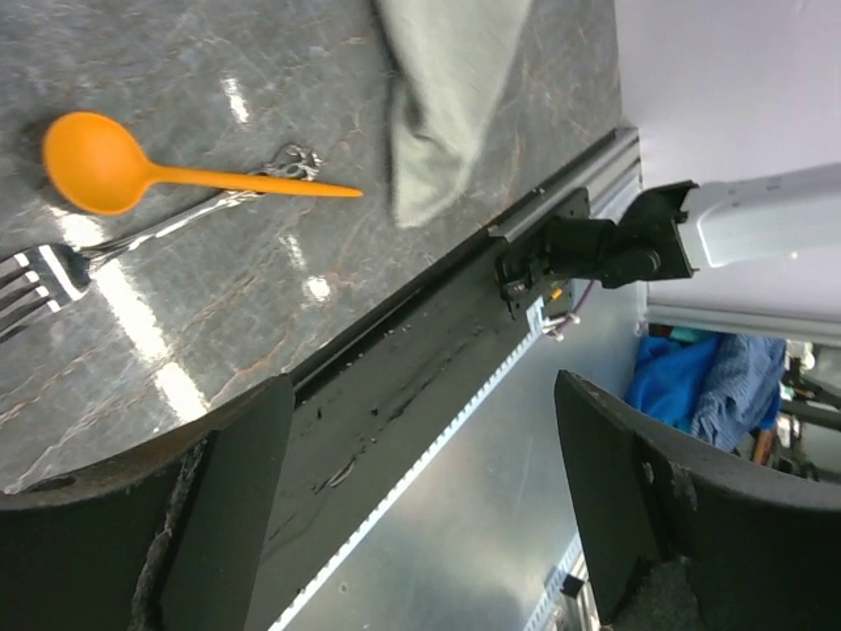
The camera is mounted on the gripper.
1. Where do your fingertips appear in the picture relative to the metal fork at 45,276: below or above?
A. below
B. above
A
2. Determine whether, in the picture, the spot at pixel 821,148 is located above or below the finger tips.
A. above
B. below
A
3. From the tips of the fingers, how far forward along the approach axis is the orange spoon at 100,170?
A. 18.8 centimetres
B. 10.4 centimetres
B
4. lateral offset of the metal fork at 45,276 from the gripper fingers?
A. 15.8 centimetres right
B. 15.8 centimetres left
B
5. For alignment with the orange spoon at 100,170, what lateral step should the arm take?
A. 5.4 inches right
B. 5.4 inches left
B
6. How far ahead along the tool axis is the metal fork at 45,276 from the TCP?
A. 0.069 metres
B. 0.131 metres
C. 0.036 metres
A
